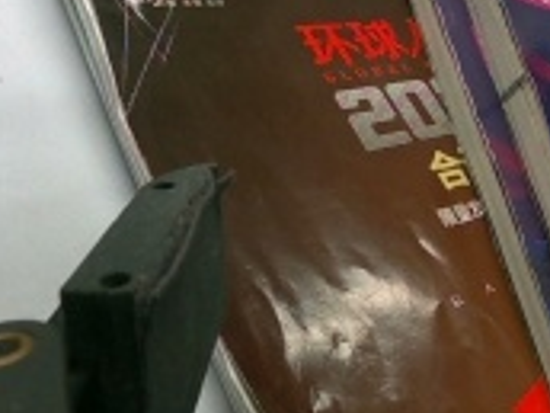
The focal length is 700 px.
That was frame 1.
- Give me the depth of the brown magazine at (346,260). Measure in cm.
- approximately 17.9 centimeters
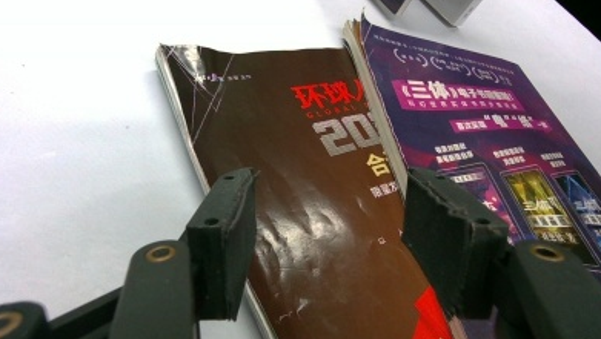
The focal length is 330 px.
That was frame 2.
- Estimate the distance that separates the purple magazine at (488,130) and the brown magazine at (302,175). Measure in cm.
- approximately 14.5 centimeters
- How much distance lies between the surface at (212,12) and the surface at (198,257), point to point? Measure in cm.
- approximately 19.7 centimeters
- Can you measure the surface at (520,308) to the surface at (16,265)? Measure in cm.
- approximately 14.6 centimeters
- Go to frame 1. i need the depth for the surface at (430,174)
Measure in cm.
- approximately 20.5 centimeters
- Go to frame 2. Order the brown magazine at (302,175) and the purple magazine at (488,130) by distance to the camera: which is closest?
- the brown magazine
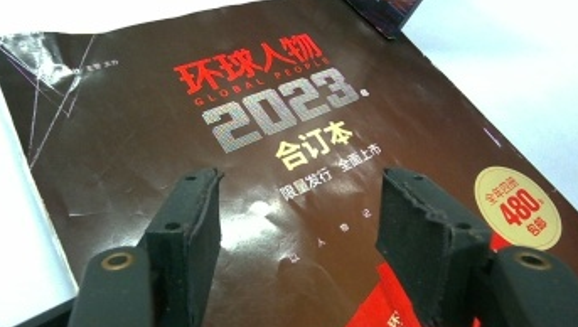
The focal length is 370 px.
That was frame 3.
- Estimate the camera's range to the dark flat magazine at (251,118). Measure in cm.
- approximately 16.3 centimeters
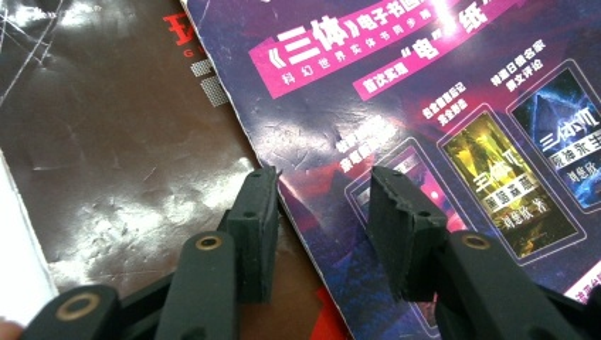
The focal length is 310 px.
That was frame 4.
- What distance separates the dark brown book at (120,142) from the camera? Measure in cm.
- approximately 10.9 centimeters
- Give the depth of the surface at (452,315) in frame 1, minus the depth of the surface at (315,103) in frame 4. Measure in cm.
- 4.8 centimeters
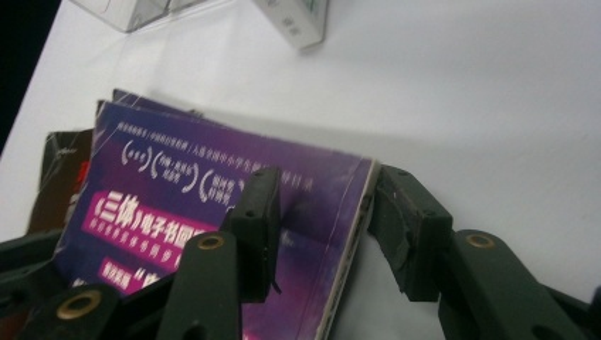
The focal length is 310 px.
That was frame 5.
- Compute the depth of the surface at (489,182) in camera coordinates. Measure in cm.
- approximately 9.4 centimeters
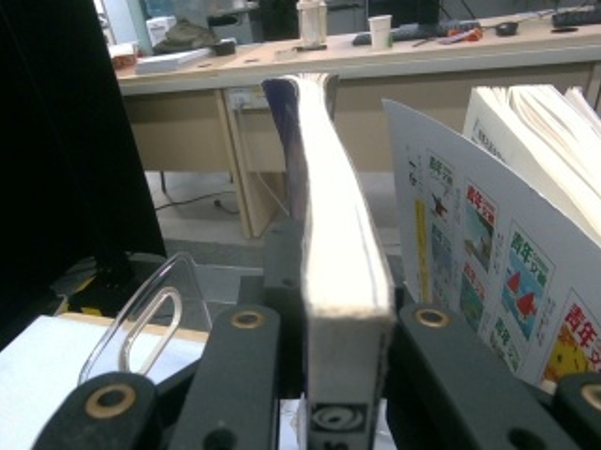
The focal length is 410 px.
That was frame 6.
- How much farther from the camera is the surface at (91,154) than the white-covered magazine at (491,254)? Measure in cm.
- approximately 117.9 centimeters
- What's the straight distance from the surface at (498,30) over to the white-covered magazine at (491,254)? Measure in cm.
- approximately 143.1 centimeters
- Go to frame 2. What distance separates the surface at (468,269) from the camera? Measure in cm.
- approximately 7.2 centimeters
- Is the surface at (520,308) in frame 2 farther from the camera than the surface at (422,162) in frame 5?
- no
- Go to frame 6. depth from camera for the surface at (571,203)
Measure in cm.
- approximately 11.0 centimeters
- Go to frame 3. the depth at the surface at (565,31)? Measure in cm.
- approximately 31.3 centimeters
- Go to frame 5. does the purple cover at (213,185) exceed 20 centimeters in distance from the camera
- no
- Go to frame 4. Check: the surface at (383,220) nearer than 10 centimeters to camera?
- yes
